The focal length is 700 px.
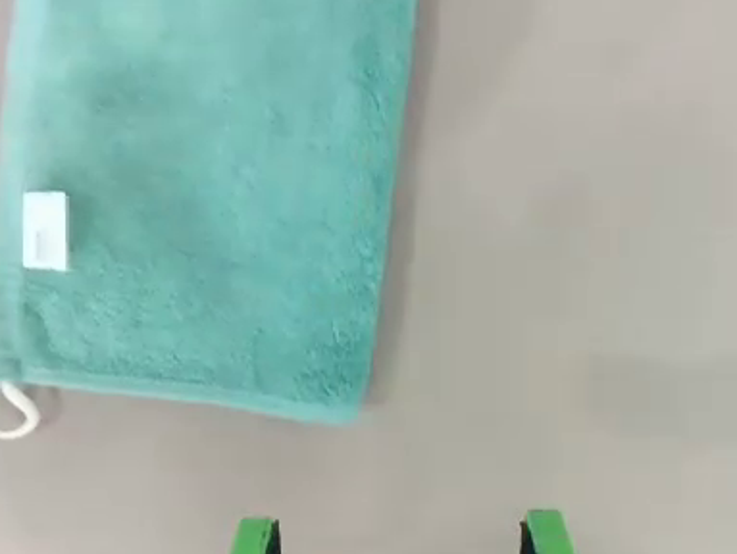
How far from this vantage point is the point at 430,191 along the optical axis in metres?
0.270

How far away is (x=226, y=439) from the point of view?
0.287 meters

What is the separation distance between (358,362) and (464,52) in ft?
0.426

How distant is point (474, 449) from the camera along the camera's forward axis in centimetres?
27.9

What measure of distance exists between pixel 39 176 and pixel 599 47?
23.8 centimetres

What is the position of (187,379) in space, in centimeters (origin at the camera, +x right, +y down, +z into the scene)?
(-7.6, 4.2, 28.5)

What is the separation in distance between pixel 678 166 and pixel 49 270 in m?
0.267

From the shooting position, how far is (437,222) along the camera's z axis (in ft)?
0.888

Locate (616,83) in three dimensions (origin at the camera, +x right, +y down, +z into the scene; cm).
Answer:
(9.7, -7.9, 25.9)

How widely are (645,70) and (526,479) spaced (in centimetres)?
17.7

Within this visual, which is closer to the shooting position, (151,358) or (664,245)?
(664,245)

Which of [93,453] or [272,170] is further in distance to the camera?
[93,453]

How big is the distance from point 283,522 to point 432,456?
0.072 meters

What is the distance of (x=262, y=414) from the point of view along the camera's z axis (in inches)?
11.19

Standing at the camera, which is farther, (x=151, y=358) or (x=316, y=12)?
(x=151, y=358)

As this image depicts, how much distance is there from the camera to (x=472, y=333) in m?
0.274

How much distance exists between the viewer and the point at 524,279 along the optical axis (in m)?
0.270

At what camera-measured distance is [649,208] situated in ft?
0.863

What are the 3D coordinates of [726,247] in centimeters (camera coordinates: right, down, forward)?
(14.7, -1.5, 26.2)

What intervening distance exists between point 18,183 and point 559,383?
24.8 centimetres

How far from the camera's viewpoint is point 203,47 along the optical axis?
269 millimetres
